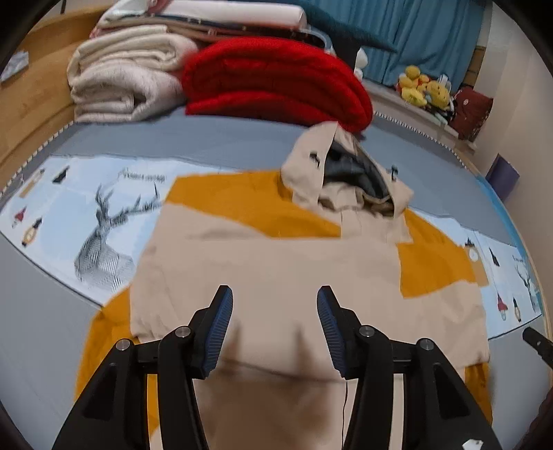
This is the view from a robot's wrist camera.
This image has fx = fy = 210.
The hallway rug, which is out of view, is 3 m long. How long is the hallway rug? 3 m
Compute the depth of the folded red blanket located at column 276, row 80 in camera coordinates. 17.8 inches.
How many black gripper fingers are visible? There are two black gripper fingers.
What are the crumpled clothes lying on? They are lying on a bed with a grey sheet and a white printed cloth.
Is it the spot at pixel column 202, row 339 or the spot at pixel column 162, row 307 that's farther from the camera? The spot at pixel column 162, row 307.
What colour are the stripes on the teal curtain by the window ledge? The teal curtain has no visible stripes; it looks plain.
